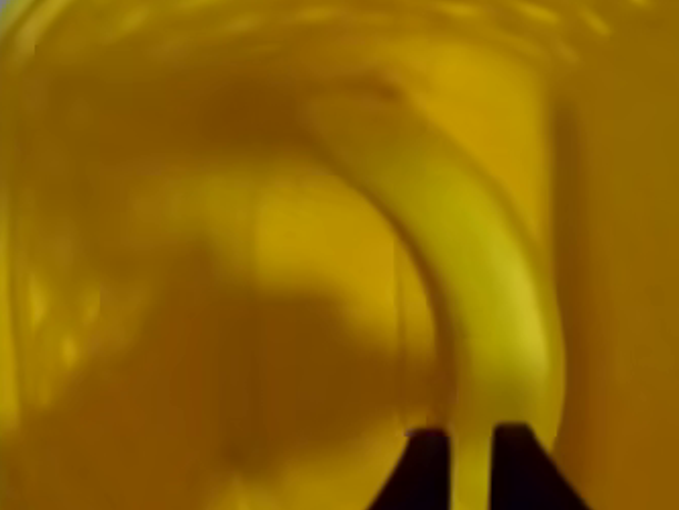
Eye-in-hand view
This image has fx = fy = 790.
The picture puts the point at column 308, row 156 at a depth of 257mm.
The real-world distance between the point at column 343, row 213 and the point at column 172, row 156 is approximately 61mm.
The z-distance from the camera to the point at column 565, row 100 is 234mm.
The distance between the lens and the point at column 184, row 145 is 259mm.
